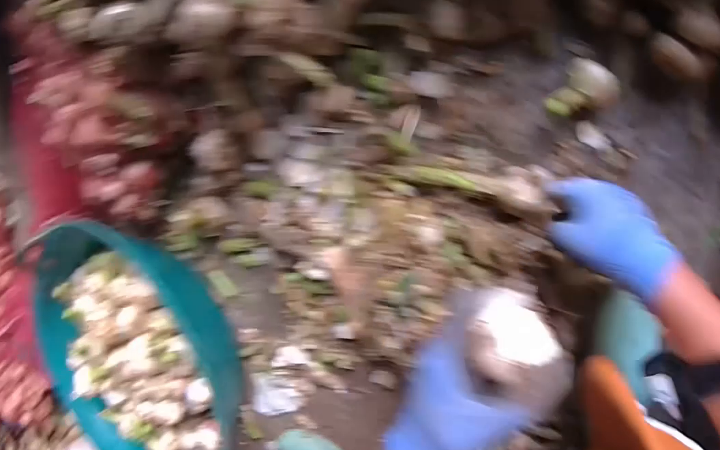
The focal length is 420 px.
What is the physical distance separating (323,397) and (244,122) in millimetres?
431

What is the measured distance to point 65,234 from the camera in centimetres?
76.1

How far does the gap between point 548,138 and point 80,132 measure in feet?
2.003

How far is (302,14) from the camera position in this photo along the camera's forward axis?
1.207 feet

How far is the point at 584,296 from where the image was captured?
0.426 metres

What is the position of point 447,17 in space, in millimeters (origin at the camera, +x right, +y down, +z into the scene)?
(90, -230, 411)

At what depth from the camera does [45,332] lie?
67.1 cm

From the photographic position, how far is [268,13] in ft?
1.099

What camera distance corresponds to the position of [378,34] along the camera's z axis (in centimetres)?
43.9

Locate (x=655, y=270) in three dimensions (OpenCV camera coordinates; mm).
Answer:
(239, 28, 277)

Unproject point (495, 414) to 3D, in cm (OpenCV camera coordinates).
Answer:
(8.1, 11.3, 22.4)

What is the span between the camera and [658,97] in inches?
15.28

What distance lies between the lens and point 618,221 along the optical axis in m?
0.306

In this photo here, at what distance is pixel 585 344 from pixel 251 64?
50.3cm

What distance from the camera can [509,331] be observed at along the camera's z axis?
231mm
